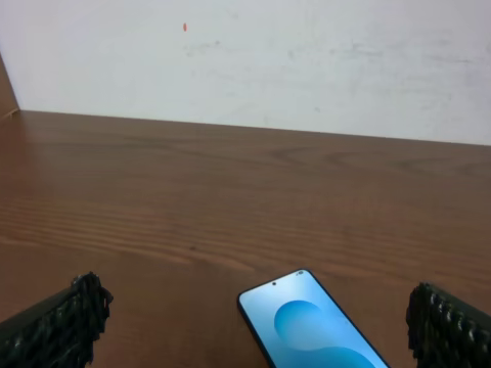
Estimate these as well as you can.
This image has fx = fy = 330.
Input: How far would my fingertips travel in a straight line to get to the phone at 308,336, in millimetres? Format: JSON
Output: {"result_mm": 183}
